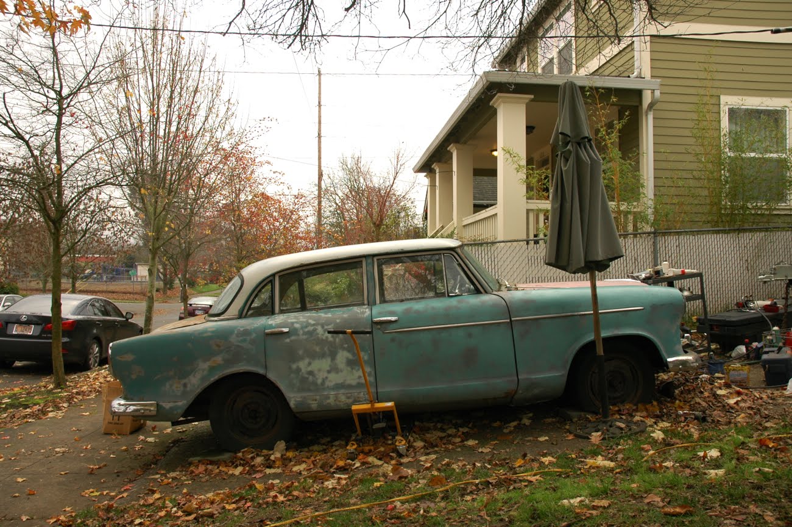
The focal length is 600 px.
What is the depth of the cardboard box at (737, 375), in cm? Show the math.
Edges: (725, 373), (749, 373)
Actual size ≈ 24.4 cm
Size in pixels = 749 − 725 = 24 px
Distance = focal length × actual size / size in pixels = 600 × 24.4 / 24 = 610.0 cm
